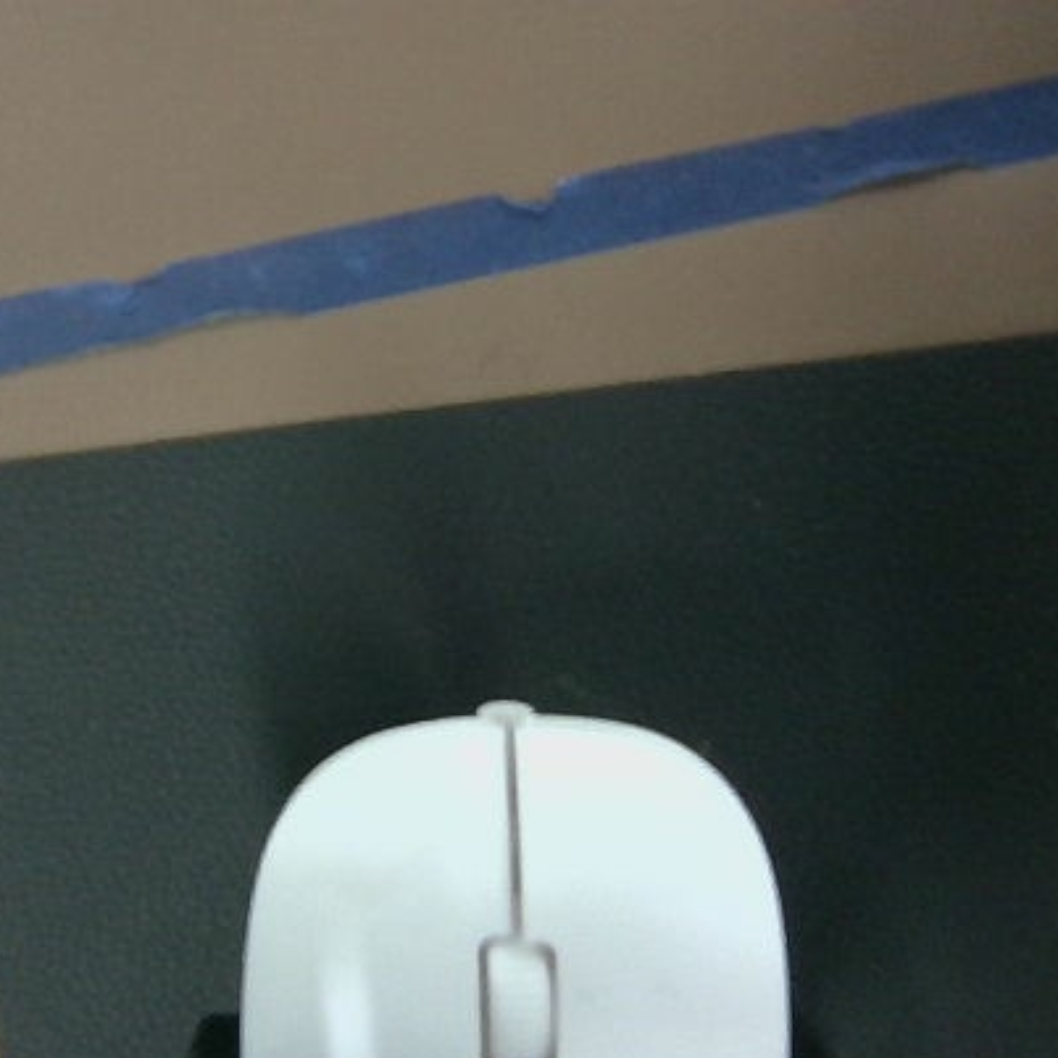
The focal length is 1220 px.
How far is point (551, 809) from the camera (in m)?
0.12
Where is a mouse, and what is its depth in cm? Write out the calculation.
Position in the image: (517, 985)
Opposite edges: (243, 982), (785, 982)
Size in the image = 785 − 243 = 542 px
Physical size ≈ 5.6 cm
Distance = focal length × physical size / size in the image = 1220 × 5.6 / 542 = 12.6 cm
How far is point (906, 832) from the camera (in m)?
0.17
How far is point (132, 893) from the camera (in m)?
0.17
